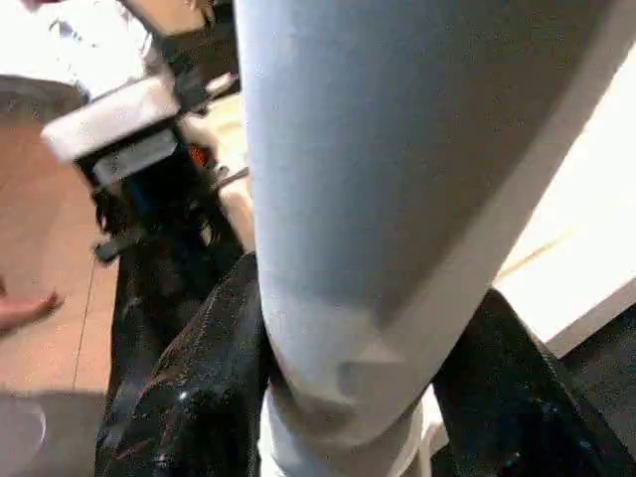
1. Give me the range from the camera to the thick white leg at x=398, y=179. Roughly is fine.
About 5cm.
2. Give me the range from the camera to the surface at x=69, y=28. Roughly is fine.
About 20cm.
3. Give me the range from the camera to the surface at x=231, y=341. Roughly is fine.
About 7cm.
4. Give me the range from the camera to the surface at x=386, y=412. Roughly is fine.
About 8cm.
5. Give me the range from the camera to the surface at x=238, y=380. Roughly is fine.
About 6cm.
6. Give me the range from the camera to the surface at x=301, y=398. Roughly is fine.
About 8cm.
